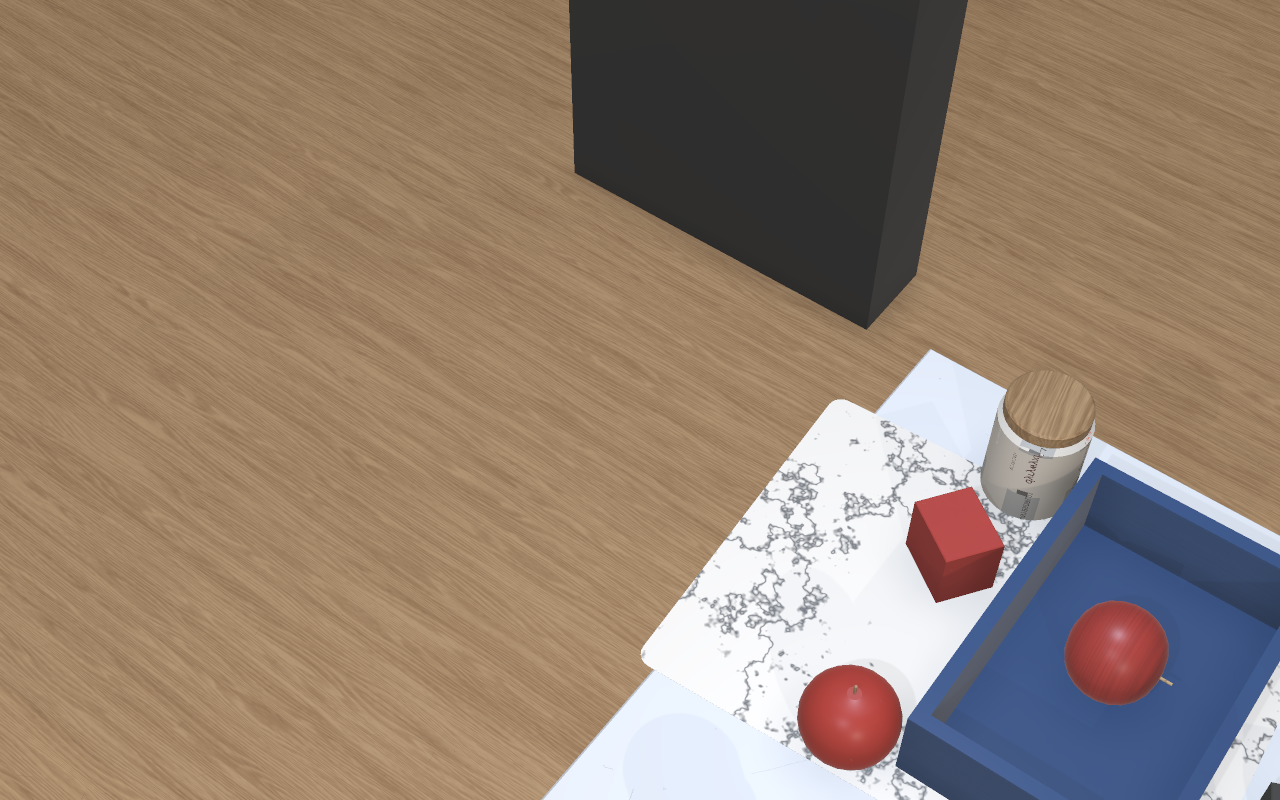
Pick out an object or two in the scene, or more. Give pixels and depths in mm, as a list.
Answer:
- jar [1038,444]: 1386 mm

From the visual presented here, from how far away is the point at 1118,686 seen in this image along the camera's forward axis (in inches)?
51.20

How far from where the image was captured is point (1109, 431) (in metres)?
2.62

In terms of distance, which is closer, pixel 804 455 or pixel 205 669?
pixel 804 455

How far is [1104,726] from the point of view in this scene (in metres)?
1.34

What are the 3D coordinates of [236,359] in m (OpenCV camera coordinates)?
(-0.635, -0.064, 2.706)

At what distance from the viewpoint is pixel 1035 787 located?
4.027 feet

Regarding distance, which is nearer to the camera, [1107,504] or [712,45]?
[1107,504]

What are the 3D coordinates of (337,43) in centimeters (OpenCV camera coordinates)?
(-56.2, -66.2, 319.3)

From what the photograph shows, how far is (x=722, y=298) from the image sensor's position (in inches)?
109.98

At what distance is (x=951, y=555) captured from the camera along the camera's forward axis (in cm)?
136.9

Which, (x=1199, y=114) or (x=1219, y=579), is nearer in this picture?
(x=1219, y=579)

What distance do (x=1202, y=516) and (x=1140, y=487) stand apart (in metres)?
0.05

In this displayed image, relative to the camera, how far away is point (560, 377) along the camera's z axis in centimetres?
268.6

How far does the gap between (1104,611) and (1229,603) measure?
15.7 centimetres

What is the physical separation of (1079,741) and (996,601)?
127mm

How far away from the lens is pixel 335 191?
2.94 metres

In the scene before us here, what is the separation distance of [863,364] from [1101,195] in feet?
1.91
